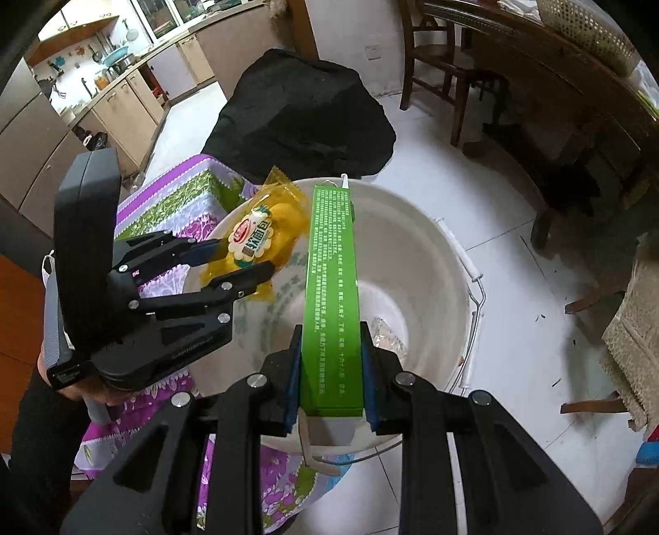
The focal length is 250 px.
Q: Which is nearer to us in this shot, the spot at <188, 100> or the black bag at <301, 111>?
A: black bag at <301, 111>
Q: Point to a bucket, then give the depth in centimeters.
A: <433, 255>, 20.7 cm
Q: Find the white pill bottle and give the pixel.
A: No white pill bottle in view
